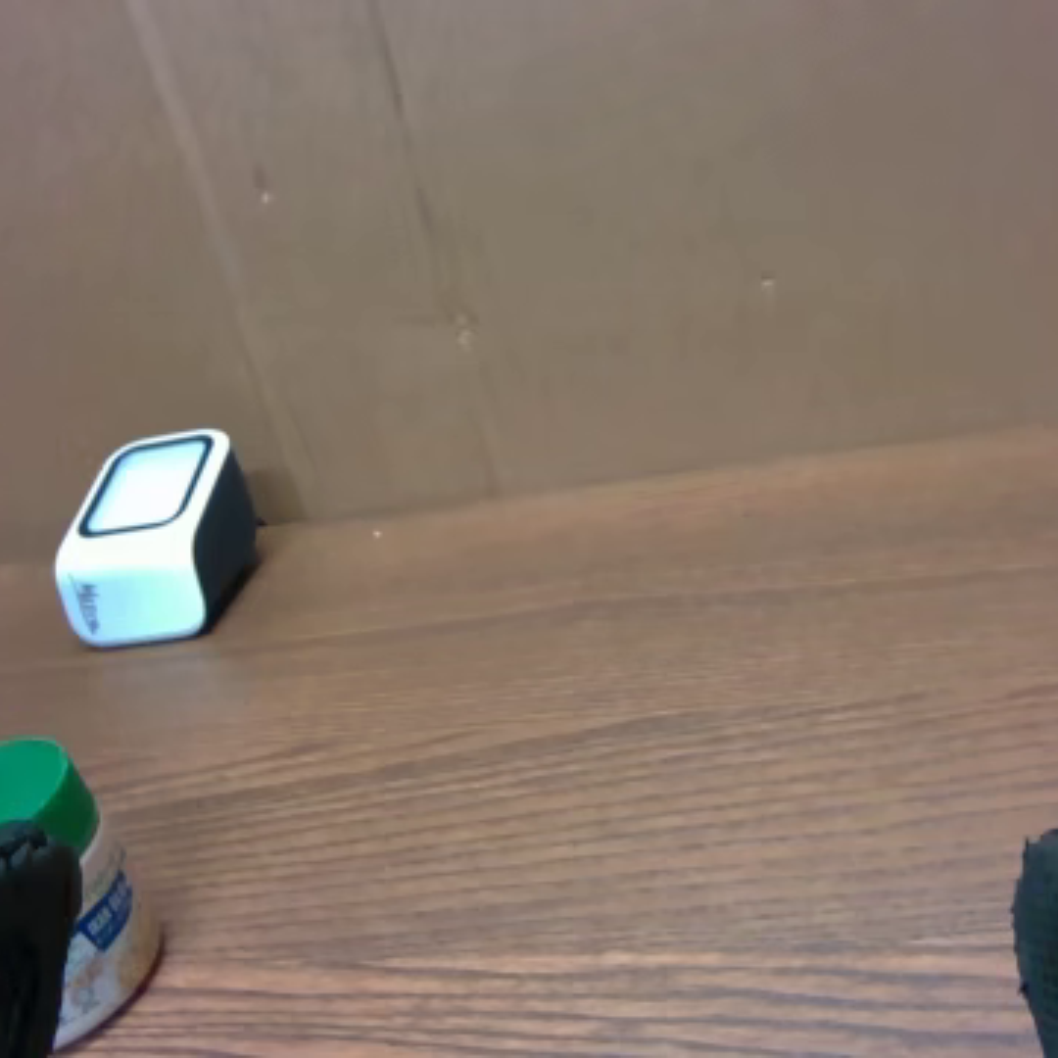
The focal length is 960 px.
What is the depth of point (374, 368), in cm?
63.5
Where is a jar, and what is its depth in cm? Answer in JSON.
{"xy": [7, 783], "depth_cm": 31.0}
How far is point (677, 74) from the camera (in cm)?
52.9
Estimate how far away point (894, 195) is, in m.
0.540
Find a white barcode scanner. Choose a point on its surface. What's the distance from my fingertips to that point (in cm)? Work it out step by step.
Where the fingertips would meet: at (562, 875), depth ≈ 9.5 cm
White barcode scanner: at (157, 556), depth ≈ 54.3 cm
Forward = object depth − fingertip depth = 54.3 − 9.5 = 44.8 cm
Right of the fingertips ≈ -23.2 cm
Down from the fingertips ≈ -1.7 cm
Distance = √(forward² + right² + down²) = √(44.8² + (-23.2)² + (-1.7)²) = 50.5 cm
